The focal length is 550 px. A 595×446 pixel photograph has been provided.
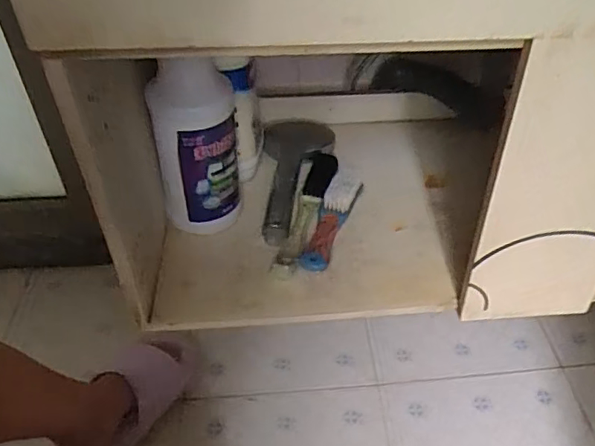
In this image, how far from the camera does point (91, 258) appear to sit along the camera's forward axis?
1.043 metres

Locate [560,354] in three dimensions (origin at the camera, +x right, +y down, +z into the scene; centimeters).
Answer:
(42.9, 21.5, 88.0)

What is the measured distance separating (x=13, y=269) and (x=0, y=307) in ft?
0.301

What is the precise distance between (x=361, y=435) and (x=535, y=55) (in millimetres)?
613

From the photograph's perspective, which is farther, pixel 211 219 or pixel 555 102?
pixel 211 219

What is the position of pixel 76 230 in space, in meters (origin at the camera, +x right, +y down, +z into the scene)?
(-0.390, 0.014, 1.010)

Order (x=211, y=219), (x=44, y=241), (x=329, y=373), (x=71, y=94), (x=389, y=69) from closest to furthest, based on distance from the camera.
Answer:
1. (x=71, y=94)
2. (x=211, y=219)
3. (x=389, y=69)
4. (x=329, y=373)
5. (x=44, y=241)

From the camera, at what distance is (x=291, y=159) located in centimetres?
71.2

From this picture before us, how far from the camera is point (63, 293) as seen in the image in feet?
3.290

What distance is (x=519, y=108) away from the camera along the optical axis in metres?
0.384

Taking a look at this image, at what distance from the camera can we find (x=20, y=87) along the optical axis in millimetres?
857

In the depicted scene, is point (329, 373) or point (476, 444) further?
point (329, 373)

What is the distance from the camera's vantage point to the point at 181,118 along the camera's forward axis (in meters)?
0.530

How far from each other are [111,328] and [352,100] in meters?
0.524

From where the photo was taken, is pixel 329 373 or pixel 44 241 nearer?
pixel 329 373

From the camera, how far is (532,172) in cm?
42.8

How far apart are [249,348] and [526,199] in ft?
1.856

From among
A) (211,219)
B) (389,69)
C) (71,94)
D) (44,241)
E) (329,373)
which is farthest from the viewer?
(44,241)

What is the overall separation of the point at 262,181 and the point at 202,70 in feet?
0.557

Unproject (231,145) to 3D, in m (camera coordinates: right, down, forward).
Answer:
(-0.067, -0.080, 0.574)

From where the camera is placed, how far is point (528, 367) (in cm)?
87.2

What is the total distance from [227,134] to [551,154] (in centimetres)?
30.3

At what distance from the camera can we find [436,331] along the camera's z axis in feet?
3.066
